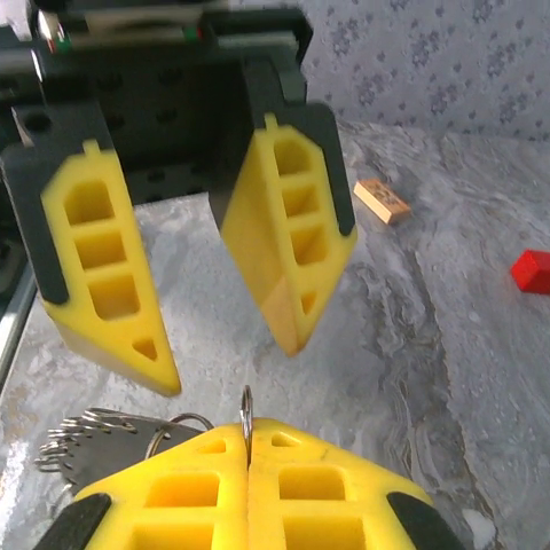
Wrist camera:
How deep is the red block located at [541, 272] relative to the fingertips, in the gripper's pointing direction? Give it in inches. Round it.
12
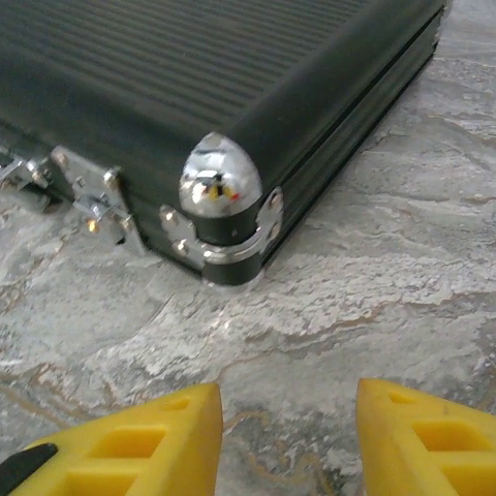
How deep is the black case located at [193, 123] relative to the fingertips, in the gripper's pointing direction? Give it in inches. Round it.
2
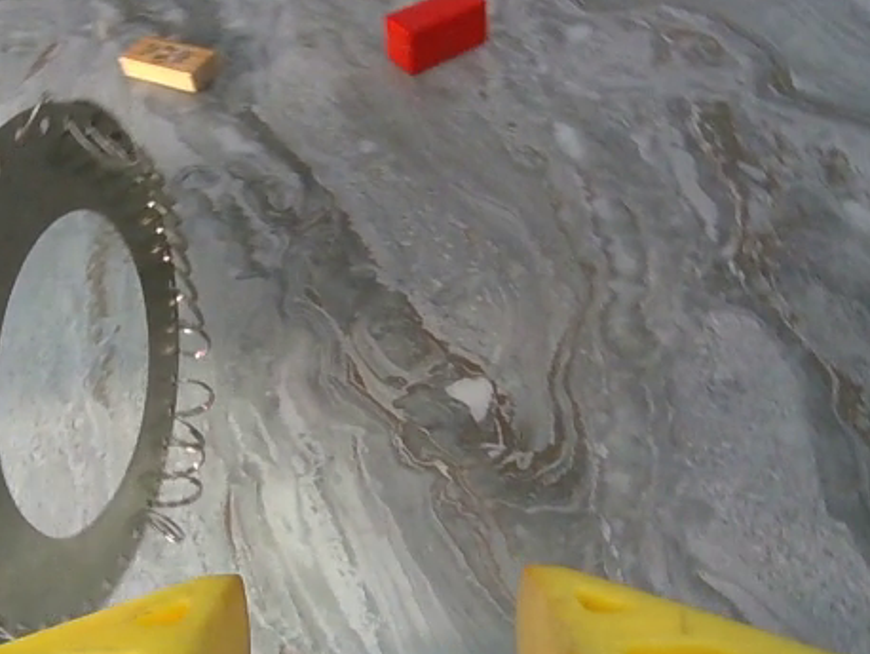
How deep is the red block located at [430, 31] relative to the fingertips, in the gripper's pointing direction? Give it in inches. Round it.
16
